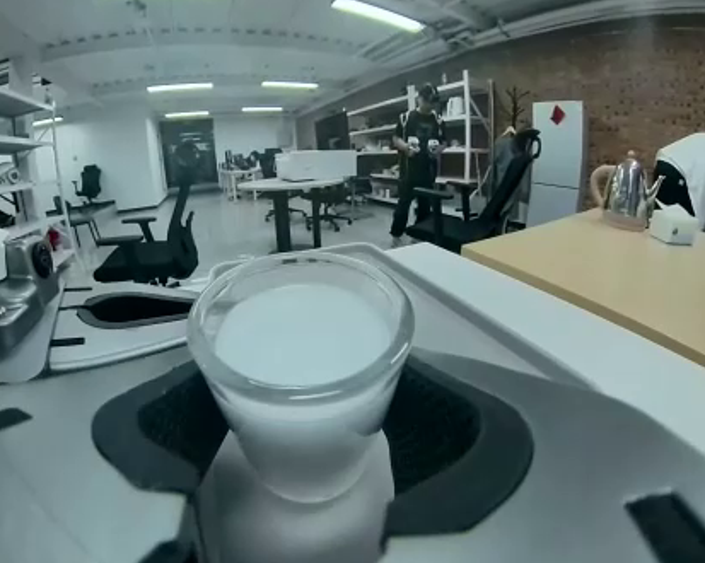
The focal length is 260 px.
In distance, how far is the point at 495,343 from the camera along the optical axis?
23.7 cm

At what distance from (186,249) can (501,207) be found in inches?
73.89

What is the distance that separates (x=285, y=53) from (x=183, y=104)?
2881 mm

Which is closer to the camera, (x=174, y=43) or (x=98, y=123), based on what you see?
(x=174, y=43)

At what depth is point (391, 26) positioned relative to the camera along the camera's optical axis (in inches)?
97.52

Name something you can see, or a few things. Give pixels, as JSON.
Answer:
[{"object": "cup", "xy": [301, 355]}]

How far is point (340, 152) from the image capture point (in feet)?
6.621

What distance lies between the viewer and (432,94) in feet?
6.109

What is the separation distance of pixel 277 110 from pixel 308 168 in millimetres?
4458

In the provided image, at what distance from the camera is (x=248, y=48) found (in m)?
2.442

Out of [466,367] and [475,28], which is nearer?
[466,367]

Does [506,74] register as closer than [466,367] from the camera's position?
No

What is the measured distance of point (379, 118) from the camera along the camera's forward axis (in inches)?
167.91

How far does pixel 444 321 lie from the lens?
0.899 feet

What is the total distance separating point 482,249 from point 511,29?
3429 mm

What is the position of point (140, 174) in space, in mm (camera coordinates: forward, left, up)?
(4354, 4875, 2260)

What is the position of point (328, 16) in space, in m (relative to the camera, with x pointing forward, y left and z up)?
(2.142, 0.170, 3.269)

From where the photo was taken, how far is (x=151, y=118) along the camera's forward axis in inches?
157.29
